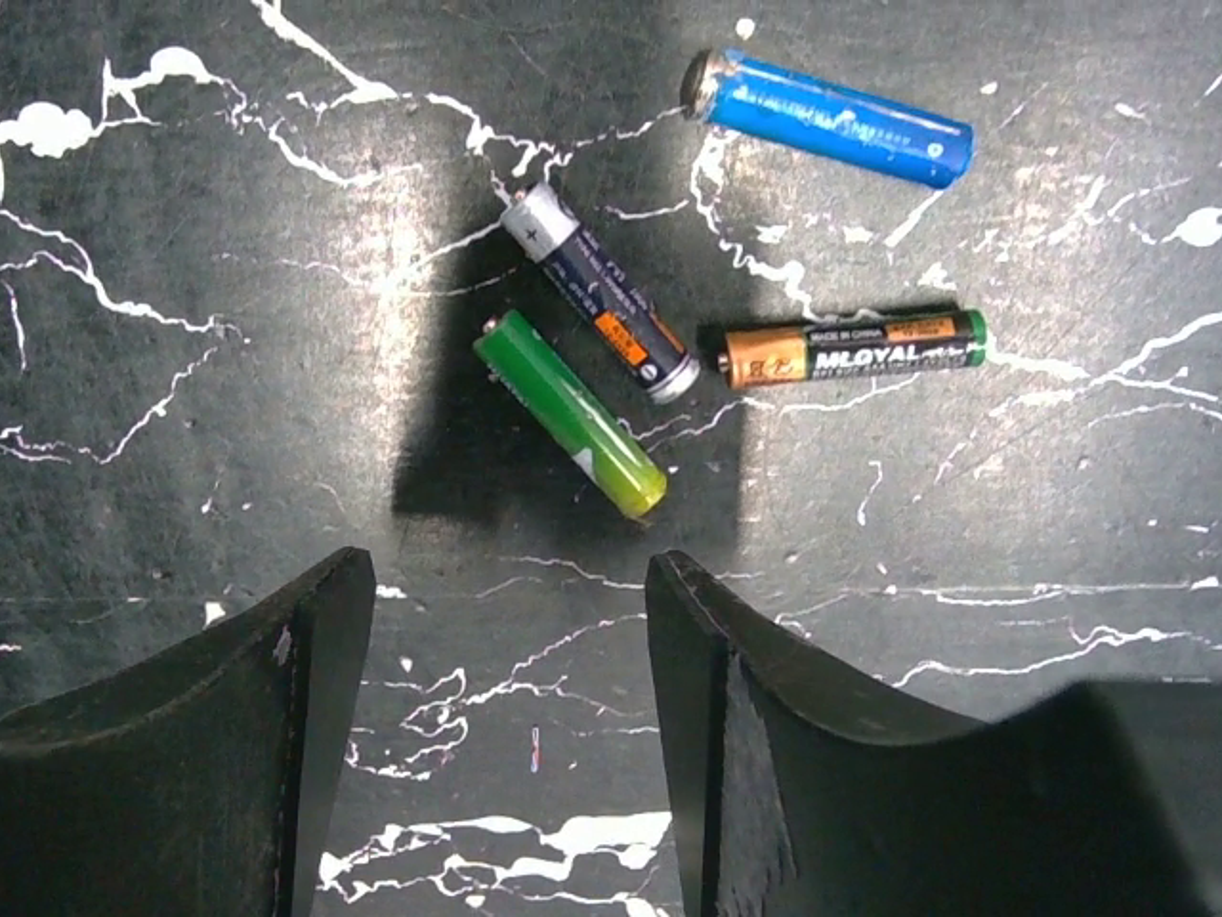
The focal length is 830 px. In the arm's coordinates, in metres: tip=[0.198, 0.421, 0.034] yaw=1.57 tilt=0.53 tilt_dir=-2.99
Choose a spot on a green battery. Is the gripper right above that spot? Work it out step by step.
Green battery: pixel (543, 383)
Where the gripper would land: (514, 527)
Offset right in the image ≈ 0.007 m
Offset up in the image ≈ 0.032 m
Image right, in the arm's axes = (cos(yaw), sin(yaw)) = (cos(1.57), sin(1.57)) = (0.001, 1.000)
Image up, in the arm's axes = (-sin(yaw), cos(yaw)) = (-1.000, 0.001)
Move = offset right × image right + offset up × image up = 0.007 × (0.001, 1.000) + 0.032 × (-1.000, 0.001) = (-0.032, 0.007) m
Target = tip + move = (0.198, 0.421) + (-0.032, 0.007) = (0.166, 0.428) m
Distance to move = √((-0.032)² + 0.007²) = 0.033 m
Lined up (within 0.02 m)? 0.033 ≥ 0.02, so no
